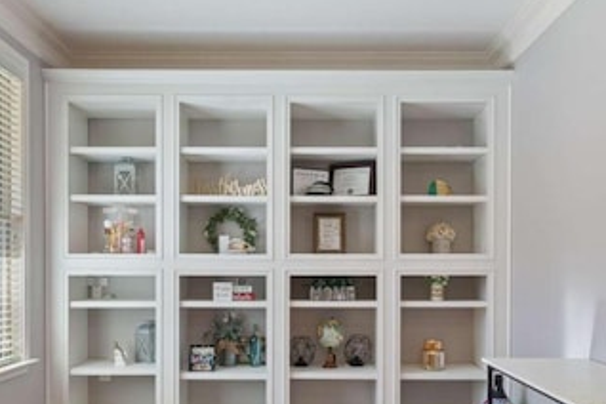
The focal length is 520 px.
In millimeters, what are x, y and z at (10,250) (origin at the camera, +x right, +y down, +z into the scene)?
(-1697, 296, 3023)

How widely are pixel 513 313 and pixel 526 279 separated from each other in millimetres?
285

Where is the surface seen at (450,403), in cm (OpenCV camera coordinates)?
(106, 146, 361)

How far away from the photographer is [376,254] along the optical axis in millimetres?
3394

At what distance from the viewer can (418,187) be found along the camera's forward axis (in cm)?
377

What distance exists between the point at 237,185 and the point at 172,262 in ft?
2.19

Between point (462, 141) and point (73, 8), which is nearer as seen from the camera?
point (73, 8)

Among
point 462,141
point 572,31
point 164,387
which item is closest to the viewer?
point 572,31

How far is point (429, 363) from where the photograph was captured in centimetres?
341

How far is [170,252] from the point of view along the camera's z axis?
11.0 feet

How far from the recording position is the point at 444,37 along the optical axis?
138 inches

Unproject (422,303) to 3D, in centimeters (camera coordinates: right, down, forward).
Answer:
(76, 66, 329)

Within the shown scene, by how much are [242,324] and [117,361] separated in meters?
0.87

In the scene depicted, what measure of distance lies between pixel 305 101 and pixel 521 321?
1911 mm

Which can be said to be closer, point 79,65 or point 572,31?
point 572,31

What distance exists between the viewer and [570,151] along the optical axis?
2658 mm

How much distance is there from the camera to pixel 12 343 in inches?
116

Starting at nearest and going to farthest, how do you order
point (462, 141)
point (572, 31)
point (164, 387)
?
point (572, 31) → point (164, 387) → point (462, 141)

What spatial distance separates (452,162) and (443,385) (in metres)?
1.59

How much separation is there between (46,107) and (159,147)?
0.76m

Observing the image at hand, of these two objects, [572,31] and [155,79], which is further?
[155,79]

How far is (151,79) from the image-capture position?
346 cm

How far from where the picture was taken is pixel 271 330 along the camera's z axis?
3270mm
